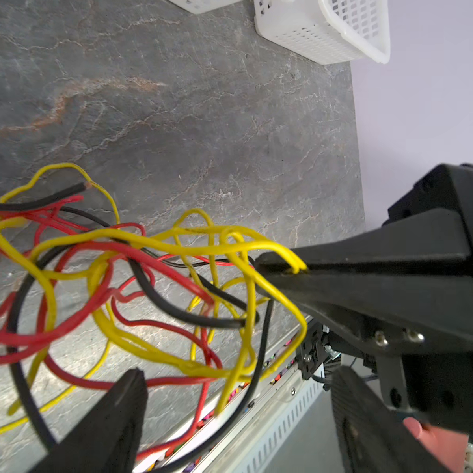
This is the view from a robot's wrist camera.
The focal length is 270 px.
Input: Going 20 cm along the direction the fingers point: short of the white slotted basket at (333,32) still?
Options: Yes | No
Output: Yes
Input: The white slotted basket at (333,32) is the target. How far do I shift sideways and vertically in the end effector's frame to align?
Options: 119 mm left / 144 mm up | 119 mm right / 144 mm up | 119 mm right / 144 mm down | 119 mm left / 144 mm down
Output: 119 mm right / 144 mm up
